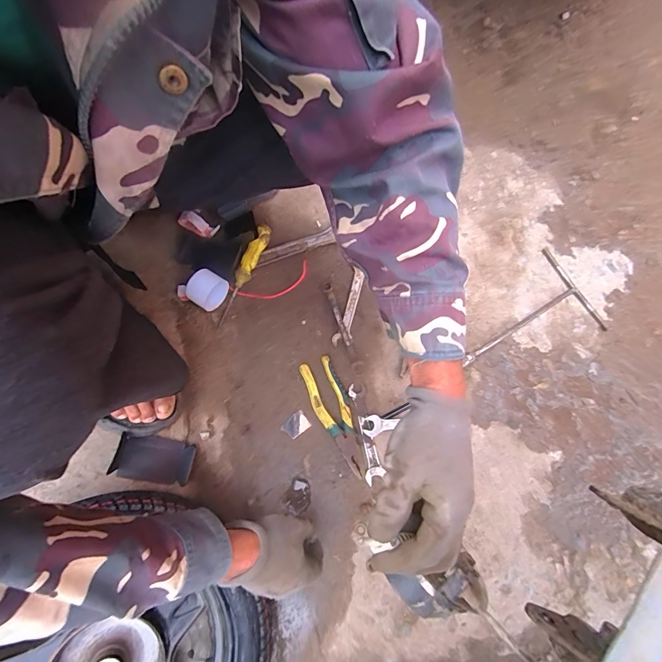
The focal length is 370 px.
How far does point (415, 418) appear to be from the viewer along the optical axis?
0.993 feet

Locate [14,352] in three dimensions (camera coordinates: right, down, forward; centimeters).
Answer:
(-12.8, 0.9, 15.0)

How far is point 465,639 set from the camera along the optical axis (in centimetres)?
50.2

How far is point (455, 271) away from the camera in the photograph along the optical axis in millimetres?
319

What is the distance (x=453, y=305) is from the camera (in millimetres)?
315

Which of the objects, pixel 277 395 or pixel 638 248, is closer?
pixel 277 395

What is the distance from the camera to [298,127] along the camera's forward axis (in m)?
0.291

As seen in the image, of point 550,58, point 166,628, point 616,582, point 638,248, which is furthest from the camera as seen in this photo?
point 550,58

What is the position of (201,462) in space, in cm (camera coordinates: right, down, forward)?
(-19.7, 20.1, 55.5)

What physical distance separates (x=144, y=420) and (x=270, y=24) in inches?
19.07

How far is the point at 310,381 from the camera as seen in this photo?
59.2 cm

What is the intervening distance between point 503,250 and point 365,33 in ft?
1.795

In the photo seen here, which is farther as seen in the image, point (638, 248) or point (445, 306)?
point (638, 248)

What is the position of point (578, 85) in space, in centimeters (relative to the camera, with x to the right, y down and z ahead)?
(51.4, -50.8, 76.7)

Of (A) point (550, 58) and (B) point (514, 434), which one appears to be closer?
(B) point (514, 434)

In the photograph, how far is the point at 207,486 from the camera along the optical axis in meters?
0.549

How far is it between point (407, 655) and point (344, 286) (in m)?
0.560

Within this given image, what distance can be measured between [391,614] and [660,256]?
30.21 inches

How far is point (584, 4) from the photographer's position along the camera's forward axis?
2.737ft

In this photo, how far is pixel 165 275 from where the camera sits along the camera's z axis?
62.6 cm

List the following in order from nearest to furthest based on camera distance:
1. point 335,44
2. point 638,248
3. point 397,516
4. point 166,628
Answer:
1. point 335,44
2. point 397,516
3. point 166,628
4. point 638,248

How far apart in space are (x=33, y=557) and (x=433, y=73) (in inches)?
15.87

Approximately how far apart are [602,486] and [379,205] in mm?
578
